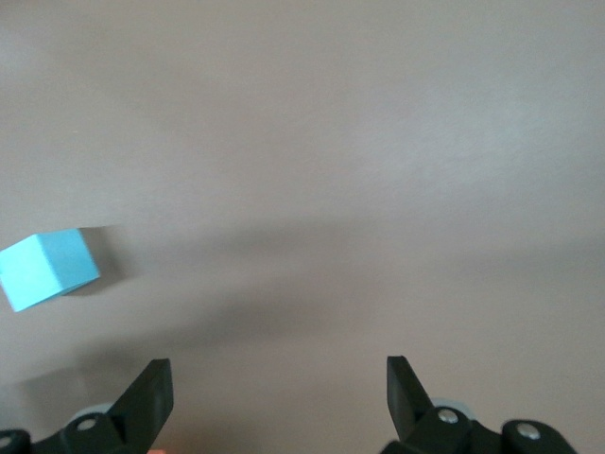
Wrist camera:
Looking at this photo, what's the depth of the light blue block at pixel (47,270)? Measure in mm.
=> 357 millimeters
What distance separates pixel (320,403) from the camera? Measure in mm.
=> 400 millimeters
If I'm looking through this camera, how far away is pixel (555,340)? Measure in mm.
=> 364 millimeters
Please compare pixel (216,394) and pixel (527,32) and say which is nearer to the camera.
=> Pixel (527,32)
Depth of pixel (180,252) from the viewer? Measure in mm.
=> 402 millimeters
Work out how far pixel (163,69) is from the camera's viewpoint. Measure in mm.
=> 387 millimeters
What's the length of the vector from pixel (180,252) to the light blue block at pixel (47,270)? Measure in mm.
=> 125 millimeters
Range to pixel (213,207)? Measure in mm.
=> 394 millimeters
